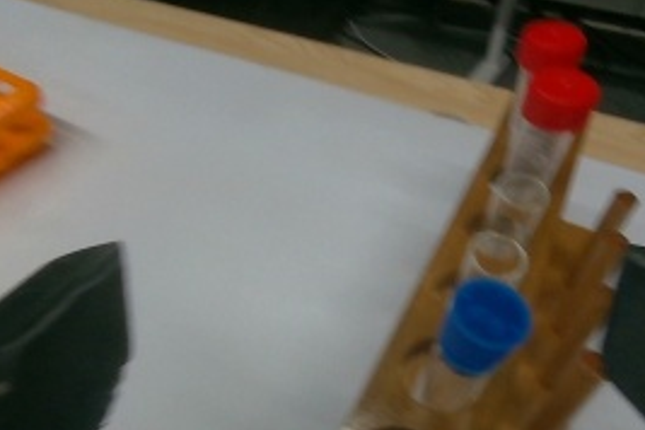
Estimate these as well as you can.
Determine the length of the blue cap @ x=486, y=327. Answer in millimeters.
~20 millimeters

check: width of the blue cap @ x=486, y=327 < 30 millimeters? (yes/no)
Yes

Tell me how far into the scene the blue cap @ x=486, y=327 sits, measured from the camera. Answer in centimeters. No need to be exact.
~11 centimeters

